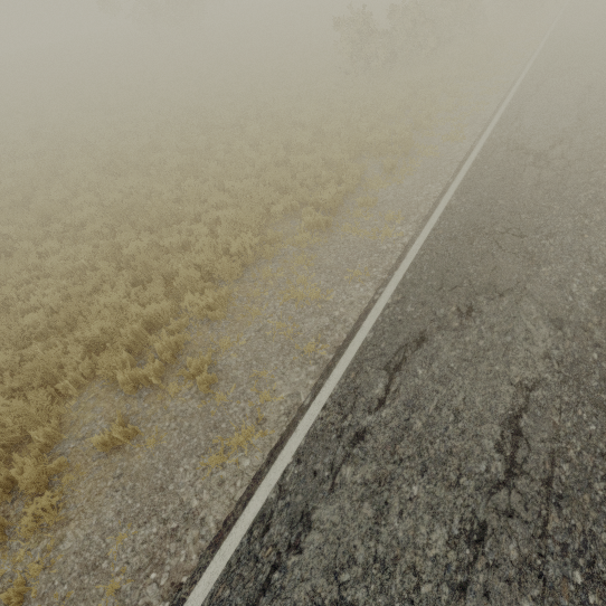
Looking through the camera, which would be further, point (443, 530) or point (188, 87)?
point (188, 87)

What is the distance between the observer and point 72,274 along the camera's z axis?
8.83 meters

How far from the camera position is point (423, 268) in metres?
6.99

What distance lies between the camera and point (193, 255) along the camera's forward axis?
8291 millimetres

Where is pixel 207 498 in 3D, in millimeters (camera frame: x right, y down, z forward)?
(-1218, 2496, 4670)

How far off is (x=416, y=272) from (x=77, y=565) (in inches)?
262

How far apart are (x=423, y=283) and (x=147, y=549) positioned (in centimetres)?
578

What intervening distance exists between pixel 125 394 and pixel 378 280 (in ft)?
16.3

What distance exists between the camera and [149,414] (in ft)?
18.6

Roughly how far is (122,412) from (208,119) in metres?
12.9

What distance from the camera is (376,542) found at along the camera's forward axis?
392cm

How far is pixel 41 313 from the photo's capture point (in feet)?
24.3

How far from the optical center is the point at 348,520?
4.12 metres

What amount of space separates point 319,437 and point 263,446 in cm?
80

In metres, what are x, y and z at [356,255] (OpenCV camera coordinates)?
(1.18, -1.05, 7.83)

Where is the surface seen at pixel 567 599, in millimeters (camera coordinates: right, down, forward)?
(2500, 2799, 3368)

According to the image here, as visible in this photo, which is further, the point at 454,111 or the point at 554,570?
the point at 454,111

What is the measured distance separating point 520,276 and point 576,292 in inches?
34.4

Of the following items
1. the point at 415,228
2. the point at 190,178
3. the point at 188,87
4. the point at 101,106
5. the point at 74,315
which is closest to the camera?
the point at 74,315

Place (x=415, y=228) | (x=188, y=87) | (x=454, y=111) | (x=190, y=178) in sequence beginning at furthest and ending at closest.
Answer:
1. (x=188, y=87)
2. (x=454, y=111)
3. (x=190, y=178)
4. (x=415, y=228)

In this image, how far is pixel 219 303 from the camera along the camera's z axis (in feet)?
23.2

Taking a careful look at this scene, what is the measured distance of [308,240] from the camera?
8.43 m
